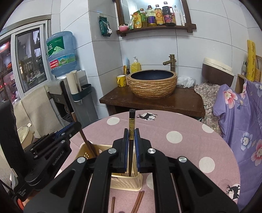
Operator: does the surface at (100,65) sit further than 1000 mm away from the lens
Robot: No
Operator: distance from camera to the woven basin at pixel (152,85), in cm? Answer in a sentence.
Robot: Relative to the camera, the woven basin at pixel (152,85) sits at a depth of 58.7 cm.
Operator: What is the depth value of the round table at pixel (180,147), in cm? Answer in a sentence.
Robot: The distance between the lens and the round table at pixel (180,147) is 32.7 cm.
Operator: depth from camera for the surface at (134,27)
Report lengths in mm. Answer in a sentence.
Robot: The surface at (134,27) lies at roughly 705 mm from the camera.
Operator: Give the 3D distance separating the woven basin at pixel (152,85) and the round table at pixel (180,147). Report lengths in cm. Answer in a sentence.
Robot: The distance separating the woven basin at pixel (152,85) and the round table at pixel (180,147) is roughly 38.8 cm.
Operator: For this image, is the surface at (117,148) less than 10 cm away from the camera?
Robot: Yes
